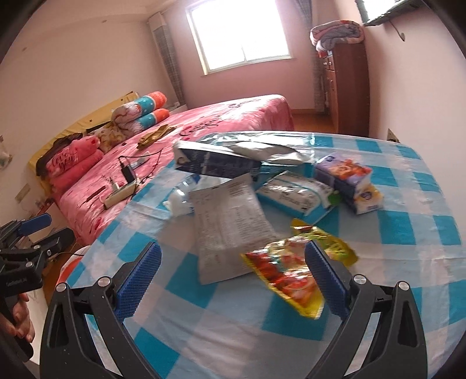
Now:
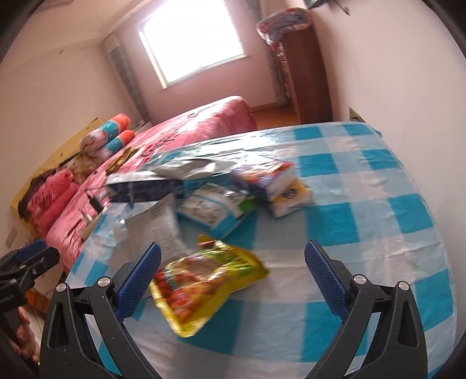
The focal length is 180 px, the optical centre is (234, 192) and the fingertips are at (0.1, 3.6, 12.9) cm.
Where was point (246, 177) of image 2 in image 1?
[335, 172]
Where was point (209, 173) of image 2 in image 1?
[298, 161]
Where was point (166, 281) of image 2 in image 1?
[272, 262]
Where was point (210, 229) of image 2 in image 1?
[304, 215]
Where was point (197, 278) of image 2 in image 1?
[302, 261]
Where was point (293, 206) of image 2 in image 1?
[371, 206]
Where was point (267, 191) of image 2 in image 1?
[355, 189]
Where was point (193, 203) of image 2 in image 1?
[279, 186]
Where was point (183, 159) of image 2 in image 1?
[263, 142]
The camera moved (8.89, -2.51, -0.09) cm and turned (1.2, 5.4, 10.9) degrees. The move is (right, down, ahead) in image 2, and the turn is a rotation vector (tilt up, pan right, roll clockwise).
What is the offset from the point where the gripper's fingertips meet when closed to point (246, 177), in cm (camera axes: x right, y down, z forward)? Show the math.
Same point in image 1: (335, 172)
Lens distortion: too large to triangulate
Depth by eye: about 22.0 cm
Right of the camera = (x - centre x) * depth / focal length = (246 - 234) * 22.0 / 180 = 1.5 cm
Down from the camera = (y - centre y) * depth / focal length = (177 - 192) * 22.0 / 180 = -1.8 cm
From the fingertips = (right, down, depth) - fingertips = (1.5, -1.8, 22.0) - (0.1, 3.6, 12.9) = (1.4, -5.4, 9.1) cm
Would closing now pinch that exact spot? no
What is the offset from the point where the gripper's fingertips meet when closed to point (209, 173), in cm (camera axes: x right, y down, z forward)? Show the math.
Same point in image 1: (298, 161)
Lens distortion: small
Corrected for the turn = (298, 161) rotated by (-1.2, -5.4, -10.9) degrees = (273, 156)
Parallax in x = 273 - 209 = 64 px
Pixels from centre = 273 - 234 = 39 px
Depth = (focal length * move right - pixels from centre * move ahead) / parallax = (180 * 8.89 - 39 * (-0.09)) / 64 = (1600.2 - (-3.51)) / 64 = 1603.71 / 64 = 25.1 cm
Right of the camera = (x - centre x) * depth / focal length = (209 - 234) * 25.1 / 180 = -3.5 cm
Down from the camera = (y - centre y) * depth / focal length = (173 - 192) * 25.1 / 180 = -2.6 cm
From the fingertips = (right, down, depth) - fingertips = (-3.5, -2.6, 25.1) - (0.1, 3.6, 12.9) = (-3.6, -6.2, 12.2) cm
Would closing now pinch that exact spot? no
